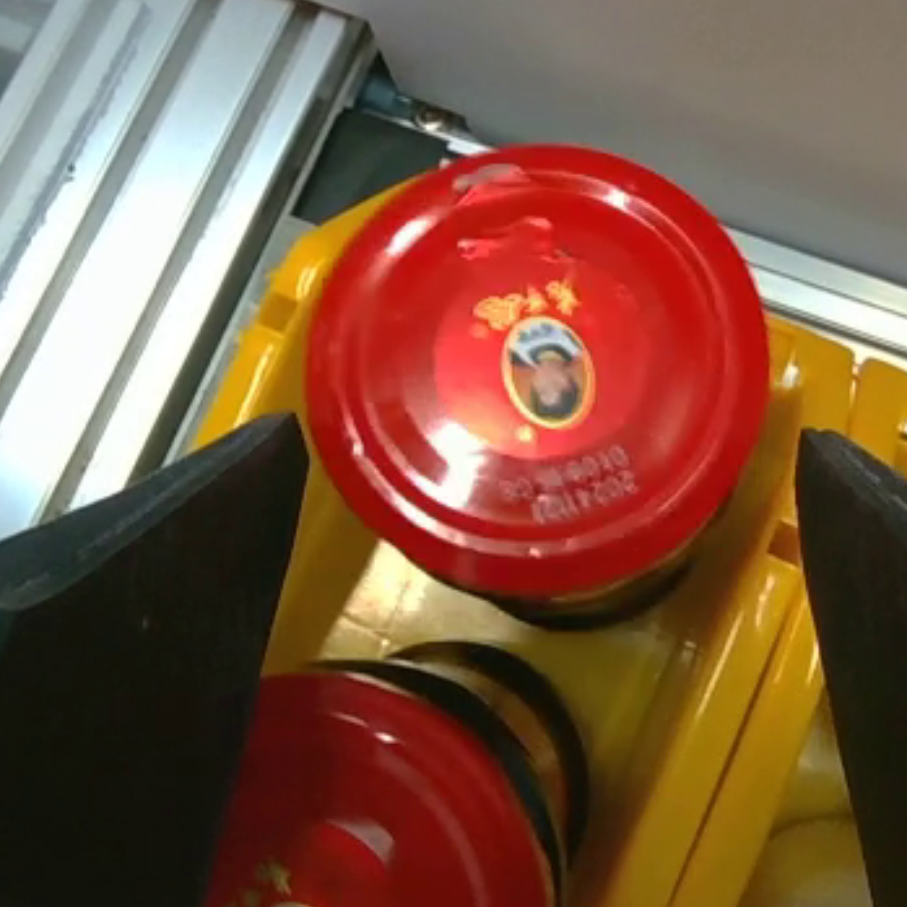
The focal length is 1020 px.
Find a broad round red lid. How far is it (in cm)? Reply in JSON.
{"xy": [536, 359], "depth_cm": 14.0}
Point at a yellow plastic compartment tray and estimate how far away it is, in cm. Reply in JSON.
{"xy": [658, 721], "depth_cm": 20.2}
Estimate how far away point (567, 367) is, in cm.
13.9
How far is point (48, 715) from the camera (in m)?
0.082
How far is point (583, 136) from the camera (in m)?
0.327
